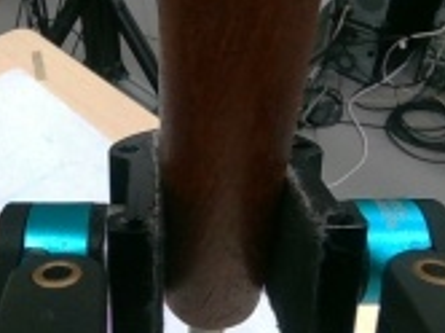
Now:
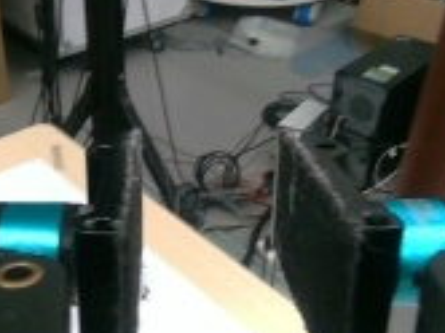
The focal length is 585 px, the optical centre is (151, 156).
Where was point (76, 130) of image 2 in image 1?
[65, 33]
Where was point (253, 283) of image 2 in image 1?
hidden
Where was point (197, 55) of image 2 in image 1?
out of view
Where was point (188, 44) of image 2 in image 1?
out of view
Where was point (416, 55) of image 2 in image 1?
out of view
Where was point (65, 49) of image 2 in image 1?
out of view
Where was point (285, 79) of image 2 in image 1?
out of view
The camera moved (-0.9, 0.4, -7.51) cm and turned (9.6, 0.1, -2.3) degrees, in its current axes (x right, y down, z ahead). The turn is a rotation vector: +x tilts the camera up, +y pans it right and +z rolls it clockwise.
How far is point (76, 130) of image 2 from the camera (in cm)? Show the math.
Same point in image 1: (65, 33)
Lens distortion: small
With the camera's turn undone = (65, 33) rotated by (-9.6, -0.1, 2.3) degrees = (69, 129)
Disparity in x = 69 - 76 = -7 px, too small to triangulate
Estimated depth ≈ 165.7 cm
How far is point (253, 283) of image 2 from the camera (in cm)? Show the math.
Same point in image 1: hidden, so can't triangulate
Estimated depth ≈ 61.0 cm
